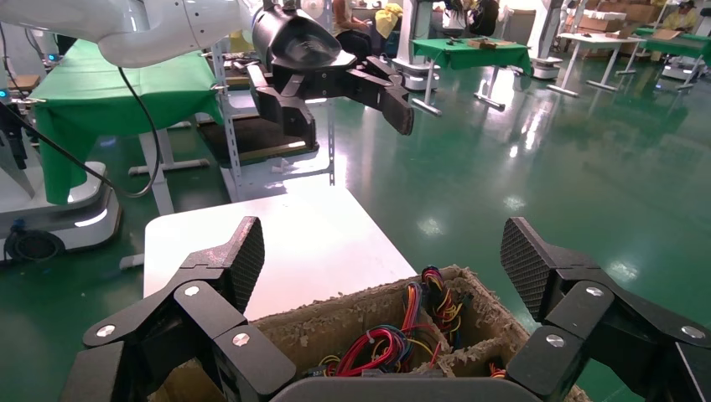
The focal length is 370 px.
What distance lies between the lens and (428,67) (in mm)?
3696

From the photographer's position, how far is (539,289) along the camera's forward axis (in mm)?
115

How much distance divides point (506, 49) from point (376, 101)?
146.56 inches

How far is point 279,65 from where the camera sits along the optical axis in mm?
316

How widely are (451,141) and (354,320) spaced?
2843mm

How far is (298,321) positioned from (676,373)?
362 millimetres

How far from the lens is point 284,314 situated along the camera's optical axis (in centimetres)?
40.2

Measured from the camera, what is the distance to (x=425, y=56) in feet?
12.337

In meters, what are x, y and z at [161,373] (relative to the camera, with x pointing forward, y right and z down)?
(0.094, -0.051, 0.044)

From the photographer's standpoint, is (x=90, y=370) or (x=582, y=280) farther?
(x=582, y=280)

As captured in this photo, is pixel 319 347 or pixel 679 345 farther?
pixel 319 347

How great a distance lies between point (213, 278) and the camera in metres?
0.104

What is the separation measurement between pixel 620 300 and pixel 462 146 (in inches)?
121.16

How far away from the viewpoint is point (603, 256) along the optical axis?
1937mm

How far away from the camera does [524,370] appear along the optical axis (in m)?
0.071

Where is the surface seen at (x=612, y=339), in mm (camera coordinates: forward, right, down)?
(93, 66, 35)

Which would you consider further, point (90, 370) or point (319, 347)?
point (319, 347)

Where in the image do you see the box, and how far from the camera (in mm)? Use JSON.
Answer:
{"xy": [336, 323], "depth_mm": 426}

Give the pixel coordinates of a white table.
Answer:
[277, 242]
